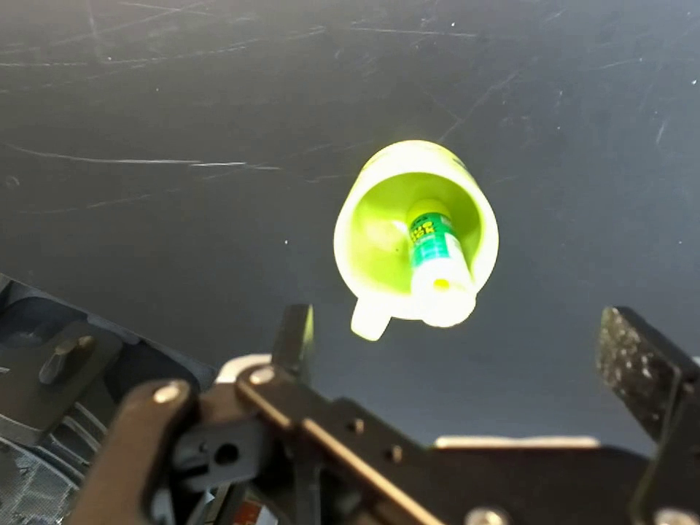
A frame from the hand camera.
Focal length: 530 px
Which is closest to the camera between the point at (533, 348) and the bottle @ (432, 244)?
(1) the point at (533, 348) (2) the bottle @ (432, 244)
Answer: (2) the bottle @ (432, 244)
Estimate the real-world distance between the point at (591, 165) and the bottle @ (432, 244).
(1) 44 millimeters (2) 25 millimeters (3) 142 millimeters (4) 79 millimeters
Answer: (3) 142 millimeters
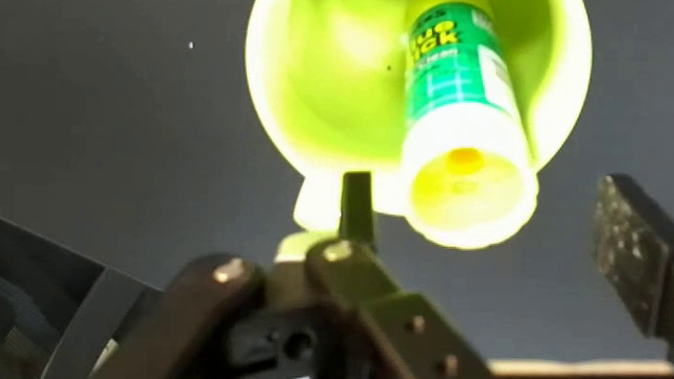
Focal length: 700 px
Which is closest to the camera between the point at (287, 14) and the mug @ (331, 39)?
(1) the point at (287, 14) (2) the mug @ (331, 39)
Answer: (1) the point at (287, 14)
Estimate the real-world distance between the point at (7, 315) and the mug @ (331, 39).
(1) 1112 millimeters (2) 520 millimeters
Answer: (2) 520 millimeters
